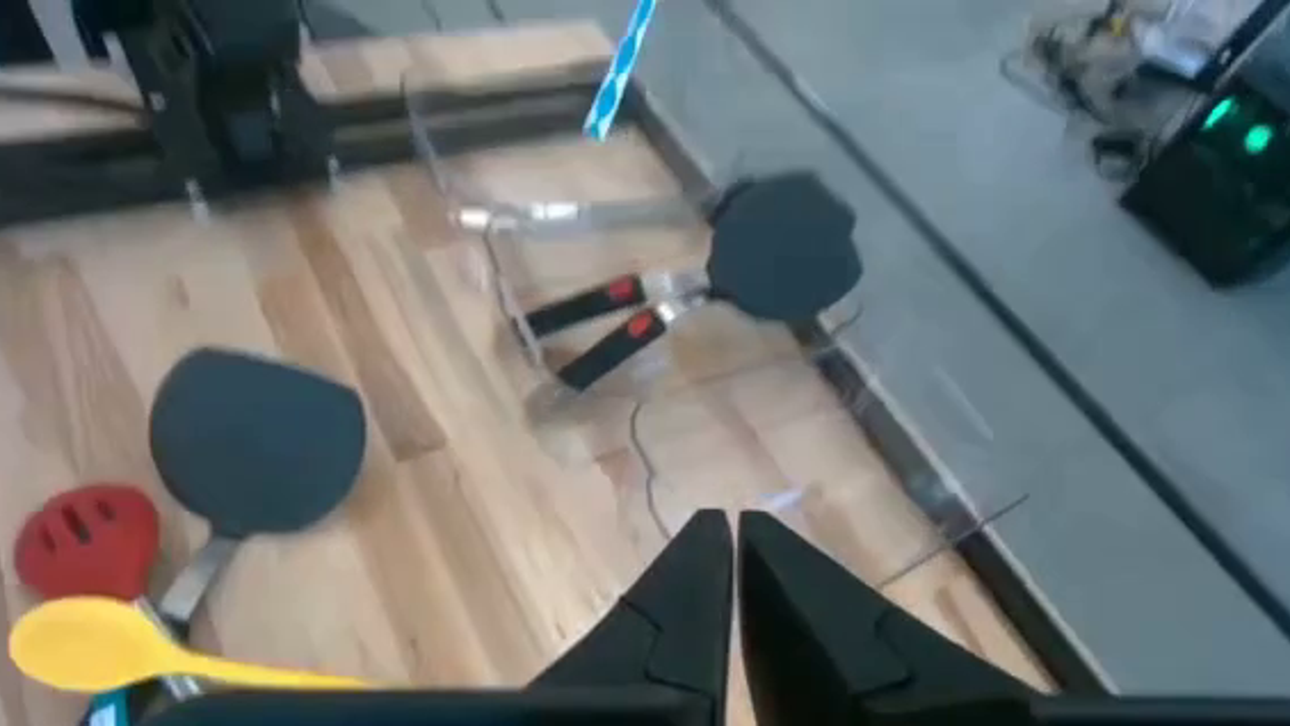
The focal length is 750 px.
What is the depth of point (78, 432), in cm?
47.5
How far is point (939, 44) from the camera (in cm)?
298.4
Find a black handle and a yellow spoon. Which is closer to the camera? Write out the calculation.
Black handle: pixel (615, 295), depth ≈ 57.0 cm
Yellow spoon: pixel (87, 647), depth ≈ 36.9 cm
Depths: 36.9 < 57.0
Answer: yellow spoon
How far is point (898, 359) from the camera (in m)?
0.594
